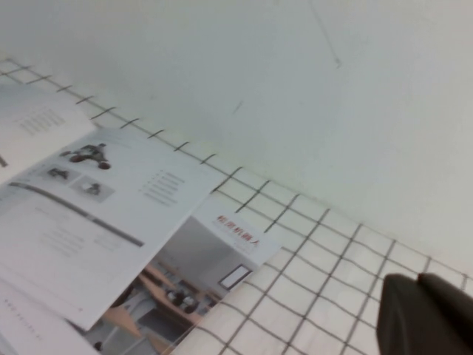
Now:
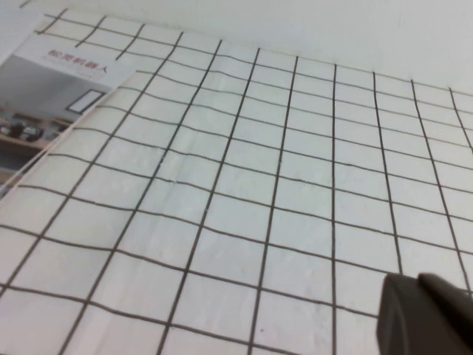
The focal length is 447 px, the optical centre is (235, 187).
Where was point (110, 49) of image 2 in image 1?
[264, 218]
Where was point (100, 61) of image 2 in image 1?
[255, 234]
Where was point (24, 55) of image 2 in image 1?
[199, 218]
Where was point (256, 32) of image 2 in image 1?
[395, 226]
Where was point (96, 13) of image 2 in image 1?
[262, 176]
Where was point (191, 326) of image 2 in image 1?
out of view
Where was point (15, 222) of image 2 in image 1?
out of view
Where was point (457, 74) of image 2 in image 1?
out of view
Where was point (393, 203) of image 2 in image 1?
out of view
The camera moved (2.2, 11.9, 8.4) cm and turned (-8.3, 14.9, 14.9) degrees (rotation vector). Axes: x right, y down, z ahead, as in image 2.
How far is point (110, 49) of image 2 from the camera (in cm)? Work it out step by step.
In image 1: (264, 218)
Lens distortion: small
Corrected for the turn = (264, 218) rotated by (8.3, -14.9, -14.9) degrees = (146, 160)
Shift in y = 160 - 49 = 111 px
Pixels from centre = 160 - 187 = -27 px
Depth = (focal length · move down - pixels from centre · move ahead) / shift = (447 · 11.9 - (-27) · 8.4) / 111 = (5319.3 - (-226.8)) / 111 = 5546.1 / 111 = 50.0 cm
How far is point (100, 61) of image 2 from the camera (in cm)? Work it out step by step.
In image 1: (255, 234)
Lens distortion: small
Corrected for the turn = (255, 234) rotated by (8.3, -14.9, -14.9) degrees = (142, 178)
Shift in y = 178 - 61 = 117 px
Pixels from centre = 178 - 187 = -9 px
Depth = (focal length · move down - pixels from centre · move ahead) / shift = (447 · 11.9 - (-9) · 8.4) / 117 = (5319.3 - (-75.6)) / 117 = 5394.9 / 117 = 46.1 cm
